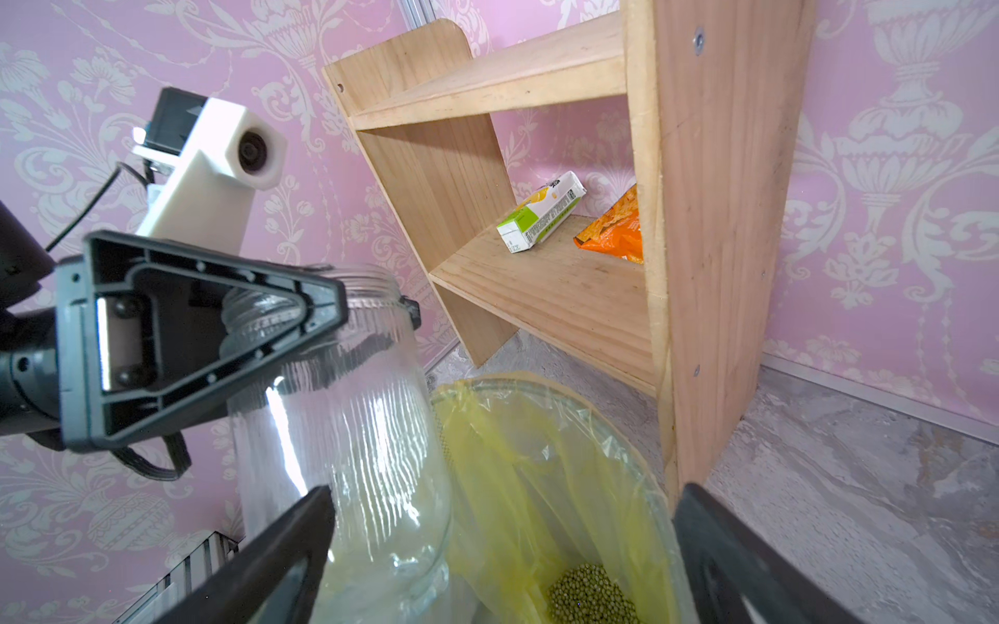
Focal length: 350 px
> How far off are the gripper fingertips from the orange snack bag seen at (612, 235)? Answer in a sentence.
The gap from the gripper tips to the orange snack bag seen at (612, 235) is around 333 mm.
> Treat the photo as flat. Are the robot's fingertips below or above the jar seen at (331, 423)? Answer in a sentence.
In the photo, the robot's fingertips are below the jar seen at (331, 423).
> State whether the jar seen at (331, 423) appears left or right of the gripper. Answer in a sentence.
In this image, the jar seen at (331, 423) sits on the gripper's left.
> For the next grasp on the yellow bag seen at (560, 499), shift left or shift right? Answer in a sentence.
Relative to the gripper, the yellow bag seen at (560, 499) is on the right.
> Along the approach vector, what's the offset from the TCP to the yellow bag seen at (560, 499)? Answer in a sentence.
The remaining forward travel before the fingers are even with the yellow bag seen at (560, 499) is 132 mm.
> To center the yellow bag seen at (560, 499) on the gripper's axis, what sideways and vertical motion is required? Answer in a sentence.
To line the gripper up with the yellow bag seen at (560, 499) in its own frame, it should move 48 mm right and 177 mm down.
